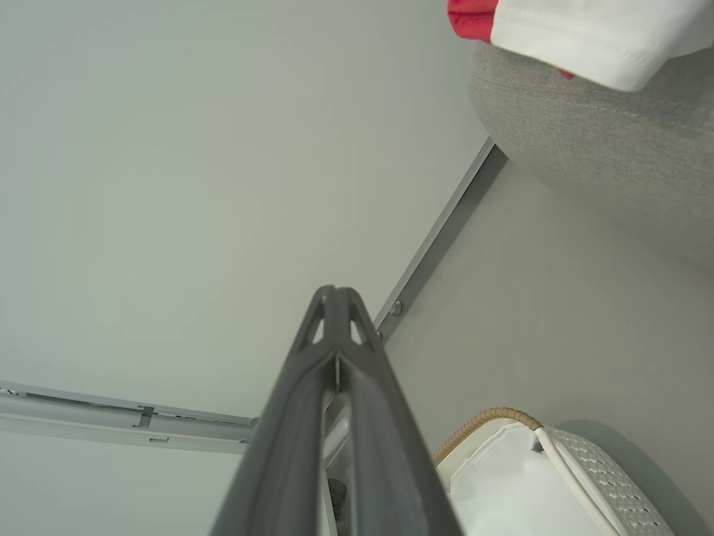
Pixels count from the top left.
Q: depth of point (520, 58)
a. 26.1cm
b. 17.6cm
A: a. 26.1cm
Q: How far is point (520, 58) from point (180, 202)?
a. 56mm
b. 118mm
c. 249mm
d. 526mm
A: d. 526mm
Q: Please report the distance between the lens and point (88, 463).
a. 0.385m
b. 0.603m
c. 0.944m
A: b. 0.603m
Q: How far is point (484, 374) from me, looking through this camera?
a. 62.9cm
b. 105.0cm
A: a. 62.9cm
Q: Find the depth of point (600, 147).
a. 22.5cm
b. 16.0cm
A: a. 22.5cm
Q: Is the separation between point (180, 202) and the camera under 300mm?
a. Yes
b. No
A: b. No
